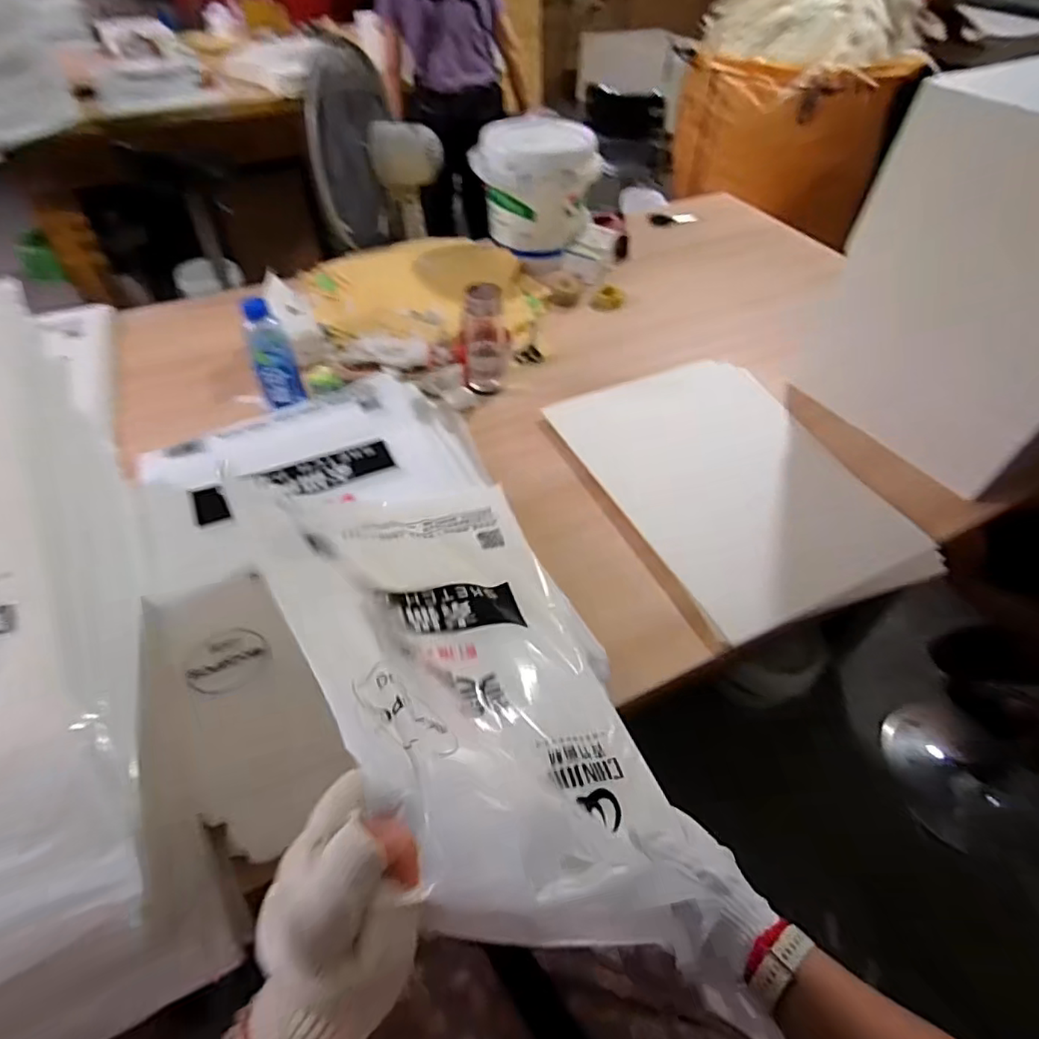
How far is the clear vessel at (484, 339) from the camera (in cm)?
104.4
